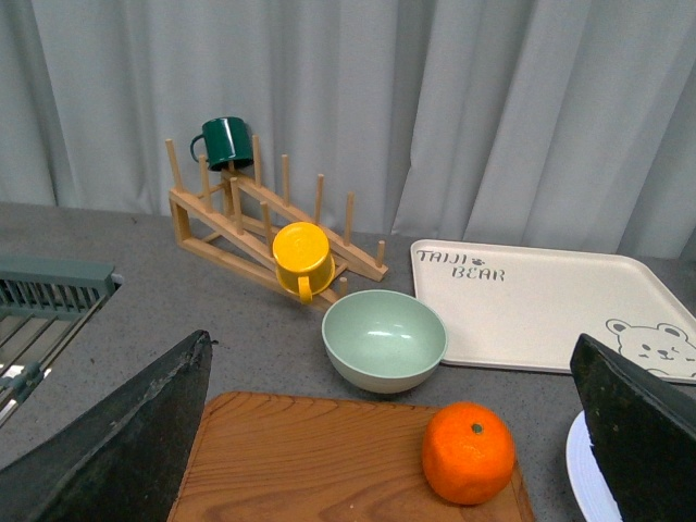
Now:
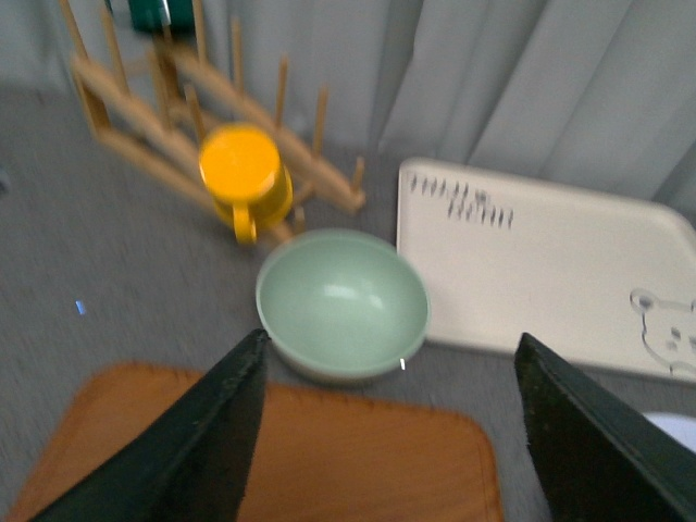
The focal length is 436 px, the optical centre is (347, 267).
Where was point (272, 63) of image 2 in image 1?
[307, 180]
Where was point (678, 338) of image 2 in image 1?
[648, 352]
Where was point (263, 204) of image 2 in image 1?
[317, 276]
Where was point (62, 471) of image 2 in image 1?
[203, 460]
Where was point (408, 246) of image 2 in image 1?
[424, 300]
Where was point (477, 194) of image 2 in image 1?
[474, 260]
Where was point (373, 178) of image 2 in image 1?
[391, 257]
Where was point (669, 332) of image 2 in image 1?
[641, 347]
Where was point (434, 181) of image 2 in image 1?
[439, 254]
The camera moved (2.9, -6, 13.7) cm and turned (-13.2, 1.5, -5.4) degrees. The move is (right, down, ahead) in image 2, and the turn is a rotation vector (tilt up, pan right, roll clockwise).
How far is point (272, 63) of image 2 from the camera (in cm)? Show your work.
In image 1: (307, 180)
Lens distortion: small
Corrected for the turn = (307, 180) rotated by (13.2, -1.5, 5.4) degrees = (306, 64)
Shift in x = 306 − 272 = 34 px
Pixels from centre = 306 − 347 = -41 px
Depth = (focal length × move right − pixels from centre × move ahead) / shift = (436 × 2.9 − (-41) × 13.7) / 34 = (1264.4 − (-561.7)) / 34 = 1826.1 / 34 = 53.7 cm
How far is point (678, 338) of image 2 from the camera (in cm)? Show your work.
In image 1: (648, 352)
Lens distortion: small
Corrected for the turn = (648, 352) rotated by (13.2, -1.5, 5.4) degrees = (620, 276)
Shift in y = 276 − 338 = -62 px
Pixels from centre = 276 − 267 = 9 px
Depth = (focal length × move down − pixels from centre × move ahead) / shift = (436 × (-6) − 9 × 13.7) / (-62) = (-2616 − 123.3) / (-62) = -2739.3 / (-62) = 44.2 cm
